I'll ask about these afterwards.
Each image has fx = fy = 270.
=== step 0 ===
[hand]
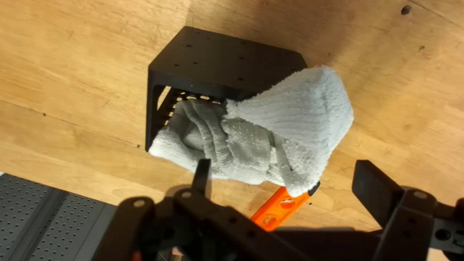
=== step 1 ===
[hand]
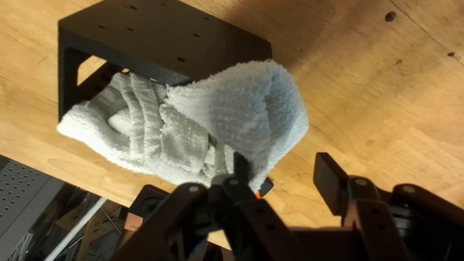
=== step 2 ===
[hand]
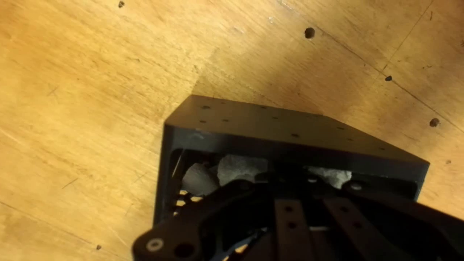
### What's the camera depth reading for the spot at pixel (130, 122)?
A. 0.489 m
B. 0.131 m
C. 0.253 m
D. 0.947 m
C

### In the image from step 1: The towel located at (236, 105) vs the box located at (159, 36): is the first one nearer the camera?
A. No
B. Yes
B

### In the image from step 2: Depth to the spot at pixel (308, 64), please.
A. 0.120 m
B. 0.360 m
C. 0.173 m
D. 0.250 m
D

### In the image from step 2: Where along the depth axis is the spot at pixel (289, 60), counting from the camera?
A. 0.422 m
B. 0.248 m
B

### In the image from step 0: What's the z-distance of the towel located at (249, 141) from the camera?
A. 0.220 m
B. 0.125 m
A

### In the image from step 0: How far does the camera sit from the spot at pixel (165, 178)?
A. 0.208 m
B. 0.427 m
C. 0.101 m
B

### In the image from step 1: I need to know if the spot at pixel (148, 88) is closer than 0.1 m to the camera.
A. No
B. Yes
A

